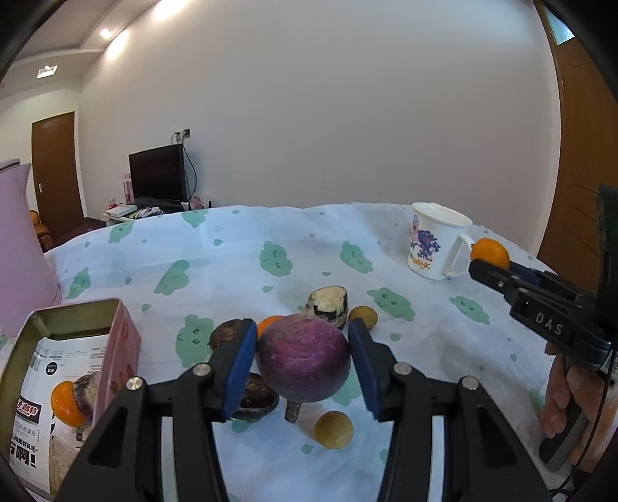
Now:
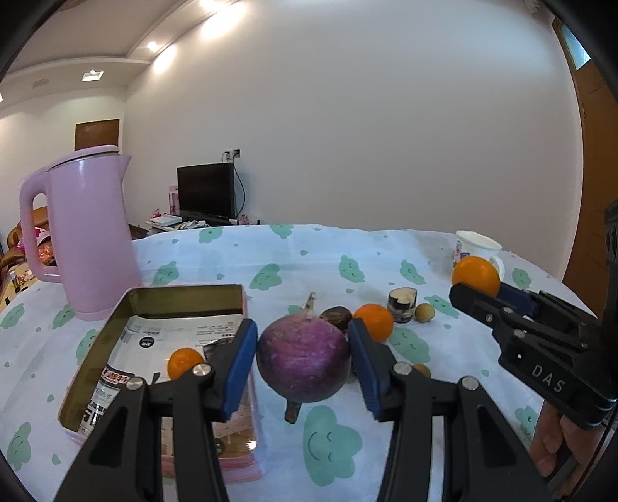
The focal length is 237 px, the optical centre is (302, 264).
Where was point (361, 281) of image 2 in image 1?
[286, 273]
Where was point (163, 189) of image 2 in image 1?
[118, 178]
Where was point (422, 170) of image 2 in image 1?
[381, 138]
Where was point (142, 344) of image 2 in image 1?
[48, 371]
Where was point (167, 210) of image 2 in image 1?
[122, 199]
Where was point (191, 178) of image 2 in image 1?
[142, 164]
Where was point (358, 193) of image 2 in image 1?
[312, 165]
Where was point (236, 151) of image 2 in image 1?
[186, 131]
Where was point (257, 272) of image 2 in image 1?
[165, 271]
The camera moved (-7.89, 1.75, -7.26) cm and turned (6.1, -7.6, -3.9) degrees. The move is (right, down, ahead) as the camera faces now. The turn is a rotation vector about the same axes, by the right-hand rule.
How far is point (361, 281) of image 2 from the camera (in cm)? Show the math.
Match in image 1: (286, 273)
Lens distortion: small
Corrected for the turn = (286, 273) rotated by (-6.1, 7.6, 3.9) degrees = (316, 298)
Parallax in x = 316 - 361 = -45 px
Pixels from centre = 316 - 302 = 14 px
Depth = (focal length * move right - pixels from centre * move ahead) / parallax = (237 * (-7.89) - 14 * (-7.26)) / (-45) = (-1869.93 - (-101.64)) / (-45) = -1768.29 / (-45) = 39.3 cm
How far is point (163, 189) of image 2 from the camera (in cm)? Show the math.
Match in image 1: (118, 178)
Lens distortion: too large to triangulate
Depth by eye: about 233.3 cm
